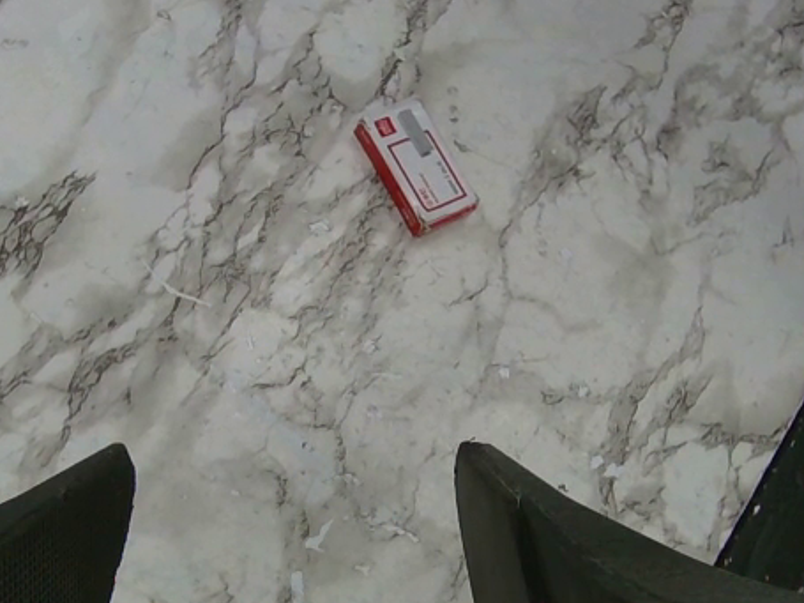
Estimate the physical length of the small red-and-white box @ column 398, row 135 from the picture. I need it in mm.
73 millimetres or so.
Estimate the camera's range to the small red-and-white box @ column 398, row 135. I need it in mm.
The small red-and-white box @ column 398, row 135 sits about 367 millimetres away.
